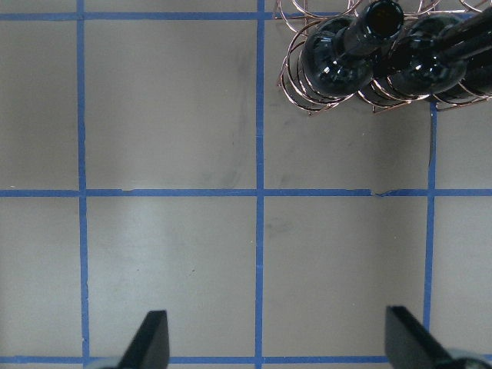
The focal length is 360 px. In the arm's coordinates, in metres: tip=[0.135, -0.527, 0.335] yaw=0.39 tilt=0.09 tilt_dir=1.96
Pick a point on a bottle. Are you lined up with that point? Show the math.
Bottle: pixel (340, 49)
Where the gripper would land: (257, 226)
Gap right in the image ≈ 0.068 m
Gap up in the image ≈ 0.171 m
Image right, in the arm's axes = (cos(yaw), sin(yaw)) = (cos(0.39), sin(0.39)) = (0.925, 0.380)
Image up, in the arm's axes = (-sin(yaw), cos(yaw)) = (-0.380, 0.925)
Move = gap right · image right + gap up · image up = 0.068 · (0.925, 0.380) + 0.171 · (-0.380, 0.925) = (-0.002, 0.184) m
Target = tip + move = (0.135, -0.527) + (-0.002, 0.184) = (0.133, -0.343) m
Distance to move = √((-0.002)² + 0.184²) = 0.184 m
Lined up (within 0.02 m)? 0.184 ≥ 0.02, so no
